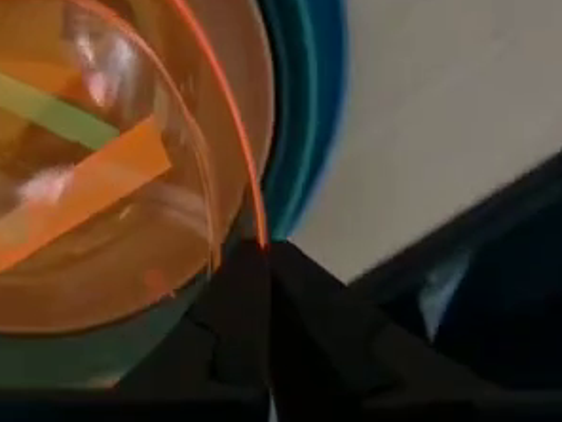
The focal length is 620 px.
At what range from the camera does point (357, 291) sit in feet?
1.012

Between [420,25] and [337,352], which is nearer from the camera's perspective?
[337,352]

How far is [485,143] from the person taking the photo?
285mm

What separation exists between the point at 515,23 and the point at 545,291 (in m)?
0.135

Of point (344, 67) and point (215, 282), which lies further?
point (344, 67)

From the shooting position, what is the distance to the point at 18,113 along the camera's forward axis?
160 mm

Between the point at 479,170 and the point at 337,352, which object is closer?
the point at 337,352

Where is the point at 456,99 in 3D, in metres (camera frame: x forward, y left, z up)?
(0.272, -0.075, 0.048)

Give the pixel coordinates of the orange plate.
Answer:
(50,189)

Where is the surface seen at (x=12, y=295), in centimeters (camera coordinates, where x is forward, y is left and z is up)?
(15.9, 7.2, -2.3)

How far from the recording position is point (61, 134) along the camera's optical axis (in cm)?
15.9

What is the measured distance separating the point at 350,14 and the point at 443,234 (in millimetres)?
116

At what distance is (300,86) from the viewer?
0.713 ft

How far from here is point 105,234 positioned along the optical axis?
0.514 feet

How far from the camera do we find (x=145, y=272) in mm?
157

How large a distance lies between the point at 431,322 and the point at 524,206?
0.073 metres

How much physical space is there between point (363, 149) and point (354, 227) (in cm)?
3.9

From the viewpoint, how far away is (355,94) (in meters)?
0.262
